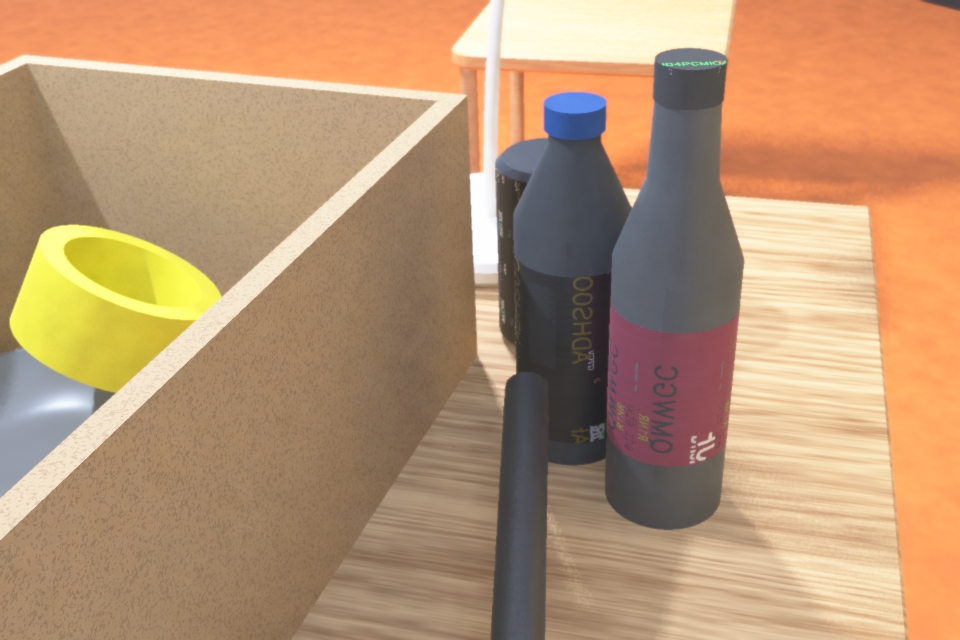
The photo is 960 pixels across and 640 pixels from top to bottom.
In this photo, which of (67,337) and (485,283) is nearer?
(67,337)

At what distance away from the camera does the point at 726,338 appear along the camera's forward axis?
0.509 metres

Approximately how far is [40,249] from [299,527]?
21.1cm

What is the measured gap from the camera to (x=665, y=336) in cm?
50.0

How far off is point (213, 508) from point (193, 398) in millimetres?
50

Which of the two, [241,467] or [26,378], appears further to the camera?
[26,378]

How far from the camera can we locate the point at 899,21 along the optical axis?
11.200ft

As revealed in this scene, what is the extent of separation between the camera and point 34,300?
0.572 meters

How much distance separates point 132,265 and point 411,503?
21.7 cm

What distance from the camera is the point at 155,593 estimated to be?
0.390 m

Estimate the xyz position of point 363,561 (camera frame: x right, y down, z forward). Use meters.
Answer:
(-0.057, 0.118, 0.544)

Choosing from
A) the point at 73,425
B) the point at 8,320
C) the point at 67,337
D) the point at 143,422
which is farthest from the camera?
the point at 8,320

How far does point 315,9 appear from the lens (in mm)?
3748

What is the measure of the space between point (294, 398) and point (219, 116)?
0.850ft

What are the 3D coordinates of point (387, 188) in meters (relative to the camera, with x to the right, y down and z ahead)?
(-0.044, -0.063, 0.530)

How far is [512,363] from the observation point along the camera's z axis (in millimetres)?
692

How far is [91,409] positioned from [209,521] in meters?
0.262

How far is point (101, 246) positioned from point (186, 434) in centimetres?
27.2

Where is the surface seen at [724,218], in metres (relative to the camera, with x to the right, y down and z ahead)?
(0.107, -0.044, 0.488)

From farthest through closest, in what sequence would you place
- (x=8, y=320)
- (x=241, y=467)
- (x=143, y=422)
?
(x=8, y=320)
(x=241, y=467)
(x=143, y=422)

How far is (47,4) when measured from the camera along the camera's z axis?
391.8 centimetres

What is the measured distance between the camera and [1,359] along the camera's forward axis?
65.4 centimetres

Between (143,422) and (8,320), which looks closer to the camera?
(143,422)
